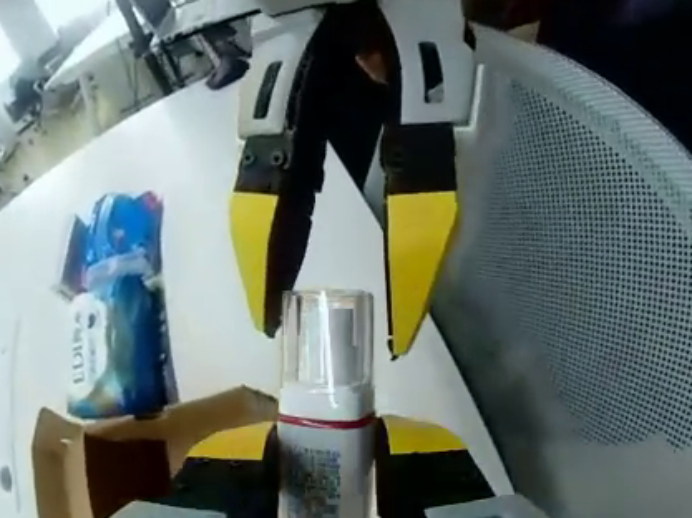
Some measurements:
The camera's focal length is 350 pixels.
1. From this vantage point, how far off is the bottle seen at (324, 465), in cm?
roughly 9.1 centimeters
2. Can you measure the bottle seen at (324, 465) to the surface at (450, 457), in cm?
roughly 3.7 centimeters
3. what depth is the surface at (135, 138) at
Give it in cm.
roughly 56.7 centimeters
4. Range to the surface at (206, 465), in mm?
roughly 74 millimeters
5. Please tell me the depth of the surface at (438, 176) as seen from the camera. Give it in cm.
roughly 9.5 centimeters
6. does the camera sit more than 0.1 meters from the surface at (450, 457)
nope
